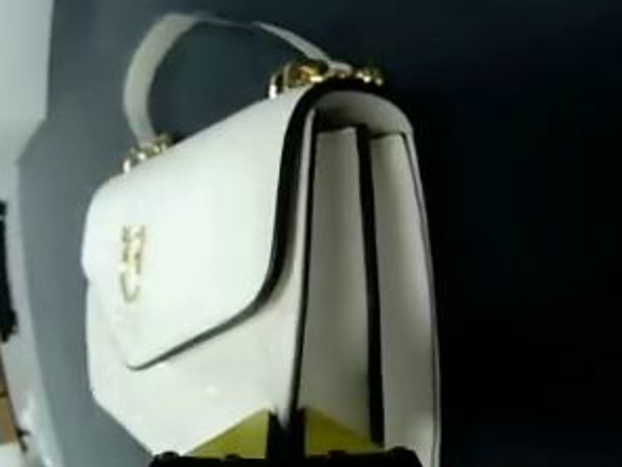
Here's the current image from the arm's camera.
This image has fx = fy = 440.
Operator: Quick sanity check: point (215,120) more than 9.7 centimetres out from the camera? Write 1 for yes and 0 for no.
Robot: 1
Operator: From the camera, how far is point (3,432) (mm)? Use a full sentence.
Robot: From the lens, point (3,432) is about 2040 millimetres away.
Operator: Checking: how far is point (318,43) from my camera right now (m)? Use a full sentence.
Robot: The z-distance from the camera to point (318,43) is 0.173 metres.
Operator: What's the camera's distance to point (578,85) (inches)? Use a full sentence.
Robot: From the viewpoint of this photo, point (578,85) is 4.1 inches away.
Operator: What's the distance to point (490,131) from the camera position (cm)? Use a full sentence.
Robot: Point (490,131) lies at roughly 12.7 centimetres from the camera.
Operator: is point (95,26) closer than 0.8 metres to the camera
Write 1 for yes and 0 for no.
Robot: 1
